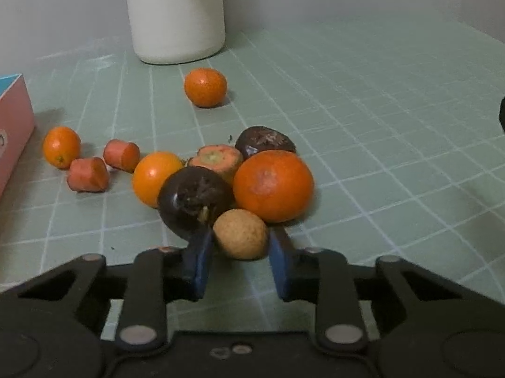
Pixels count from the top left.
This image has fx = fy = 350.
would the dark purple fruit at 191,200 be more than 7.3 cm across
A: No
B: Yes
A: No
Tell me the distance from the camera to the small orange at 61,146.
A: 23 cm
B: 41 cm
C: 13 cm
D: 7 cm
A: 23 cm
Distance of the small tan round fruit at 241,234 from the lens?
A: 9 cm
B: 27 cm
C: 5 cm
D: 16 cm
D: 16 cm
Quick one: depth of the dark purple fruit at 191,200?
A: 17 cm
B: 9 cm
A: 17 cm
